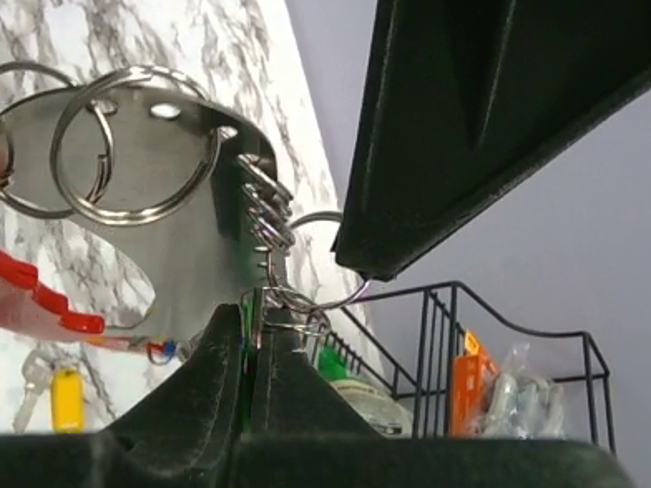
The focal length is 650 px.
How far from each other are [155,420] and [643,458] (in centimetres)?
68.7

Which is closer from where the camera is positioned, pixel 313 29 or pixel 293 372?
pixel 293 372

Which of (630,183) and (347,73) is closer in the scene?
(630,183)

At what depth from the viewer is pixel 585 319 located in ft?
2.197

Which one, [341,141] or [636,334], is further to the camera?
[341,141]

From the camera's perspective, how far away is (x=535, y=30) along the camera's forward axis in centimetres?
12.7

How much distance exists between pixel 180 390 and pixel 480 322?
2.160 ft

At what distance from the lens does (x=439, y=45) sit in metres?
0.129

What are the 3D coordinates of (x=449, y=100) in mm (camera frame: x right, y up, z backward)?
(24, 29, -131)

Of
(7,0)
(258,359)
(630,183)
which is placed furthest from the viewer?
(630,183)

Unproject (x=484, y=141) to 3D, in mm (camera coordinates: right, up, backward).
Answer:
(31, 20, -132)

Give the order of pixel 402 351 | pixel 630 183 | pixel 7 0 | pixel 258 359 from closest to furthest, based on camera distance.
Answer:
1. pixel 258 359
2. pixel 7 0
3. pixel 630 183
4. pixel 402 351

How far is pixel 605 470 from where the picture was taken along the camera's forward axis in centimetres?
3.5

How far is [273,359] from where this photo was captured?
0.110 m

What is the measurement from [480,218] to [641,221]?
6.06 inches

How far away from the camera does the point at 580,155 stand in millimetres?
657

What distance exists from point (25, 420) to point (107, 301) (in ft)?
0.340

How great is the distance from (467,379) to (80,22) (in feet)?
1.448

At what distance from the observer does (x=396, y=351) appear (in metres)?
0.765

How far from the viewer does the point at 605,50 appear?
0.126 m

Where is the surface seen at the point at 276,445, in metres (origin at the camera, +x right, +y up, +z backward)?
(-0.003, -0.011, -0.034)

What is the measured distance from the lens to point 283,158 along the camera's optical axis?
70.5 cm
